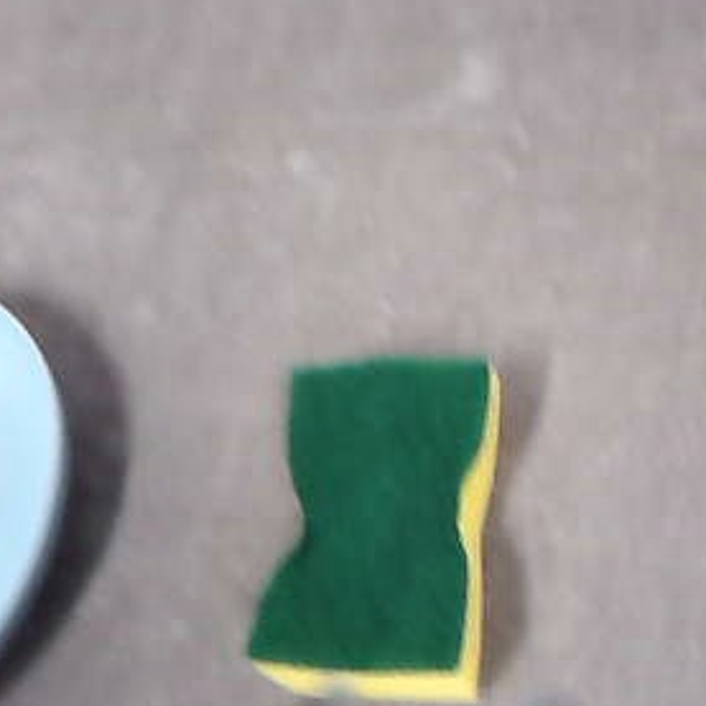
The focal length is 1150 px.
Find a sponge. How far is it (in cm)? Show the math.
Location: (373, 605)
Opposite edges: (362, 693), (388, 360)
Apparent span = sqrt((388 - 362)**2 + (693 - 360)**2) = 334 px
Physical span ~ 10.3 cm
Depth = focal length * physical span / apparent span = 1150 * 10.3 / 334 = 35.5 cm
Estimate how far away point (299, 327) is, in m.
0.418
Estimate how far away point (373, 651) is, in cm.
32.5
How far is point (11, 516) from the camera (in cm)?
41.5
